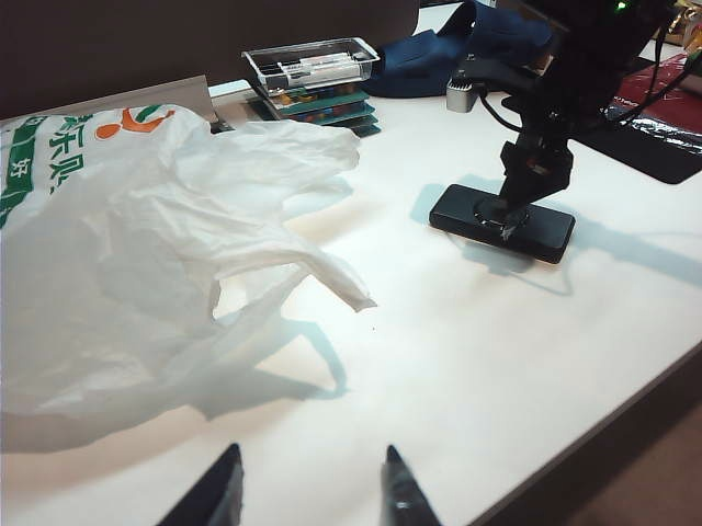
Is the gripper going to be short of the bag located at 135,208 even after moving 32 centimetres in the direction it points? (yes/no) No
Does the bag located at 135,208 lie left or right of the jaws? Left
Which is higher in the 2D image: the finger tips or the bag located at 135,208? The bag located at 135,208
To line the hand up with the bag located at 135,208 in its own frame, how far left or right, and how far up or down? 12.1 centimetres to the left, then 3.1 centimetres down
